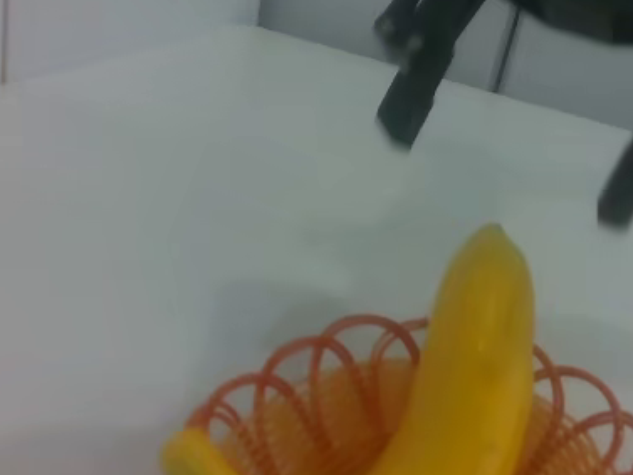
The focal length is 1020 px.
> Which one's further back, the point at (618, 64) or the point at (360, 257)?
point at (618, 64)
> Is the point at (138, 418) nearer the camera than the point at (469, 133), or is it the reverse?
point at (138, 418)
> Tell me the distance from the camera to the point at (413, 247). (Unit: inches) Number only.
22.5
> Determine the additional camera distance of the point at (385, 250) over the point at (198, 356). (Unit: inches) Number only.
5.2
